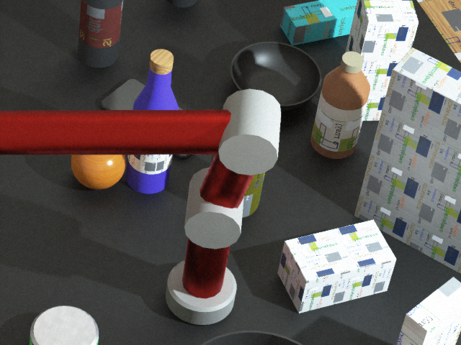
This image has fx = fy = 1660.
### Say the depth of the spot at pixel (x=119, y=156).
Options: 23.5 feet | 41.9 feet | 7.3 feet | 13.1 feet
7.3 feet

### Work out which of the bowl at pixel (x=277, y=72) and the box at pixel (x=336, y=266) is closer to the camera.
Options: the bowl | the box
the box

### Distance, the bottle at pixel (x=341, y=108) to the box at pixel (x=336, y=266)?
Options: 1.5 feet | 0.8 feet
0.8 feet

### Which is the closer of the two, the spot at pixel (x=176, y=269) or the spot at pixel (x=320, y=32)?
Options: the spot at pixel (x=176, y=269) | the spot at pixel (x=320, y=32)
the spot at pixel (x=176, y=269)

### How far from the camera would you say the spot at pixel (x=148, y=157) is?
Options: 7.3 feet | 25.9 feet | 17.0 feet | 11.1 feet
7.3 feet

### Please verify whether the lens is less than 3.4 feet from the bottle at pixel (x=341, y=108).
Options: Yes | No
No

